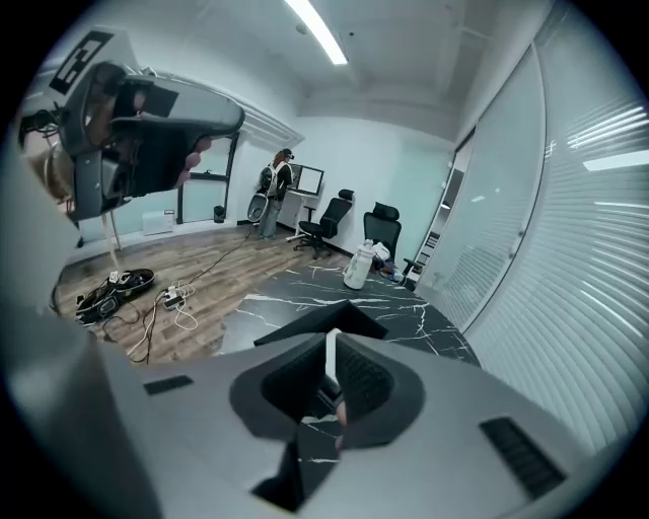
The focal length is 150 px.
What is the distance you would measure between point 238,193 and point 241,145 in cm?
91.9

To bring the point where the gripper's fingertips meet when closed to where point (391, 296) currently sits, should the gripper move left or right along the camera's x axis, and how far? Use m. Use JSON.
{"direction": "right", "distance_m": 0.272}

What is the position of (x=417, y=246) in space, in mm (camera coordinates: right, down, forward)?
(1465, -169, 2340)

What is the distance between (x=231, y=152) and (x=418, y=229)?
3660 millimetres

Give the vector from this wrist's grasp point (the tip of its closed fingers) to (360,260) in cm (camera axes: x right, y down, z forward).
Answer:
(11.9, -4.2, 43.3)

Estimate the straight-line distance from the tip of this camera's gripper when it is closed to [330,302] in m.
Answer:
0.387

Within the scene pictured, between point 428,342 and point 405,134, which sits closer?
point 428,342

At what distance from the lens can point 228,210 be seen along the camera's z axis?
2763 millimetres

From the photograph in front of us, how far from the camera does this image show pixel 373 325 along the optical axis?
0.321 m

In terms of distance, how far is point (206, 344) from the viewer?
0.789 m

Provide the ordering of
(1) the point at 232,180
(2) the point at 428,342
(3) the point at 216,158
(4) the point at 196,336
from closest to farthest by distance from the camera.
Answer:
(2) the point at 428,342 < (4) the point at 196,336 < (3) the point at 216,158 < (1) the point at 232,180

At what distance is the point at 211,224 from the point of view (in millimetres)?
2390

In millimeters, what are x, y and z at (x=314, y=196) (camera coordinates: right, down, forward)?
(-257, -1100, 2647)

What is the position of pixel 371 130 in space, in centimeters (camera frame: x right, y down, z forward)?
(73.4, -219.3, 215.1)

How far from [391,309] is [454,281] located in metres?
0.636

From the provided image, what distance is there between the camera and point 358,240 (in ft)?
9.052

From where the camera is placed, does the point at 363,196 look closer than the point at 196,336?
No

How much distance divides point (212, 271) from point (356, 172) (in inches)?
103.10

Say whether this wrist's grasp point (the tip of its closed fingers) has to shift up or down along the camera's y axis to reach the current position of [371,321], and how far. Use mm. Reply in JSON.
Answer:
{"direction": "down", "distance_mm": 94}

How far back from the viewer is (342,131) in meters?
2.365

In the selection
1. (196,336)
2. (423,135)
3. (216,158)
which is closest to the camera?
(196,336)

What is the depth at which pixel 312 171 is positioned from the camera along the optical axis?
249.2 centimetres

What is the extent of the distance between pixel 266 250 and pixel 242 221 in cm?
130.5

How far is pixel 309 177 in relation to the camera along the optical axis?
253.0 centimetres

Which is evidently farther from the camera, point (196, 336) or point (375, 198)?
point (375, 198)

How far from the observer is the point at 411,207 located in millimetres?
2233

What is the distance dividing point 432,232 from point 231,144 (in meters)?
3.914
